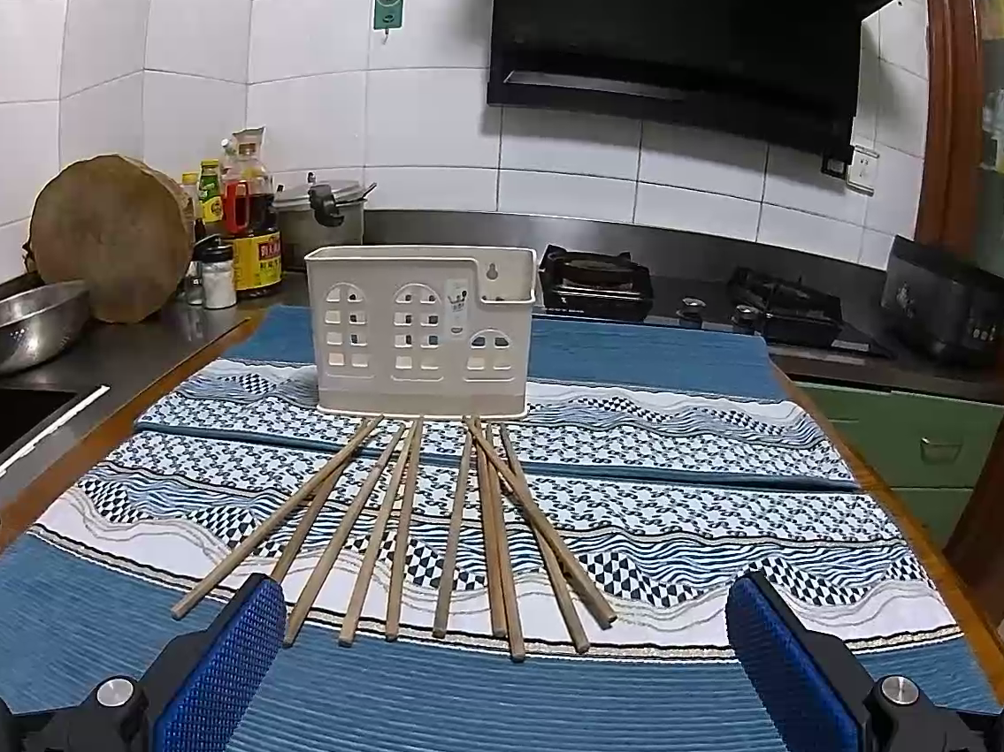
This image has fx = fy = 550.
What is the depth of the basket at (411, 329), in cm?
47.4
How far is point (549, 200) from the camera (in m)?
1.213
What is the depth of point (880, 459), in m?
0.876
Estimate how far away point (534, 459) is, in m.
0.429
